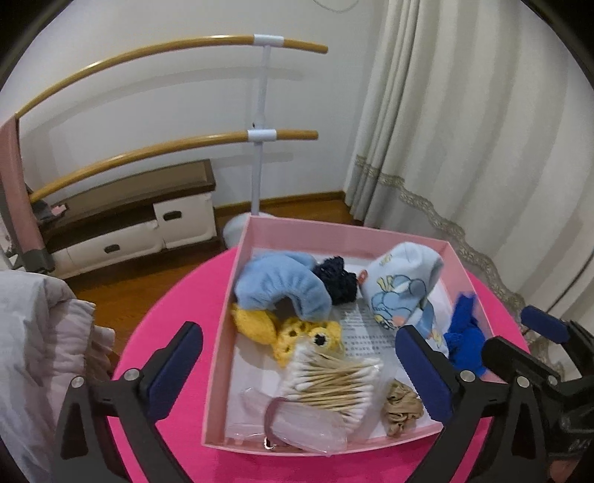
[INFO] the spot at <490, 309> depth (from camera) (centimeters): 29.8
[INFO] the spot at <268, 450> distance to camera (centimeters): 14.0
[INFO] est. distance the spot at <268, 450> to the spot at <384, 308> (centimeters): 17.5
[INFO] the spot at <102, 215> depth estimate (centimeters): 78.6
